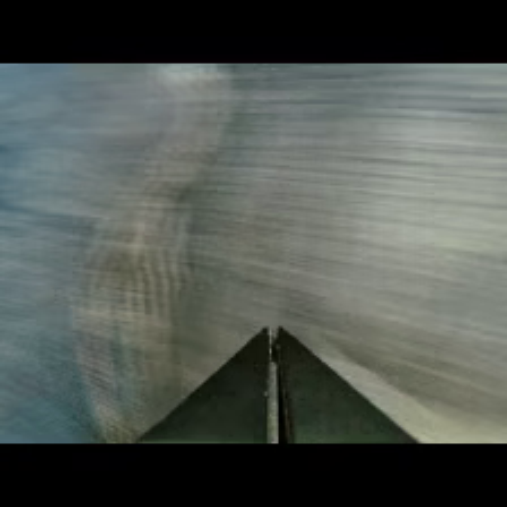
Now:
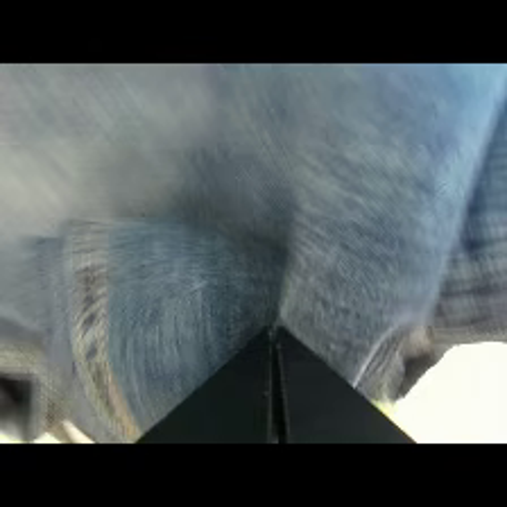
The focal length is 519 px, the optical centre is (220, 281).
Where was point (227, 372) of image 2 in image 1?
on the gripper
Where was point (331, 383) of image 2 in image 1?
on the gripper
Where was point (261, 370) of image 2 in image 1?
on the gripper
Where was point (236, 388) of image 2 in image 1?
on the gripper
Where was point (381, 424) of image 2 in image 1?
on the gripper
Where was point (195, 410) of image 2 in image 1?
on the gripper
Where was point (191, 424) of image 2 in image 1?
on the gripper
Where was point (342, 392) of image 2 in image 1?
on the gripper
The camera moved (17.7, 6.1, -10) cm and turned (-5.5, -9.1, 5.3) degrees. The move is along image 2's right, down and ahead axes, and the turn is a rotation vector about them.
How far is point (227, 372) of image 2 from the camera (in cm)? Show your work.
In image 1: it moves with the camera, so can't triangulate
Depth ≈ 12.9 cm
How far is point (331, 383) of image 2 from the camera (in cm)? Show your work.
In image 1: it moves with the camera, so can't triangulate
Depth ≈ 12.2 cm
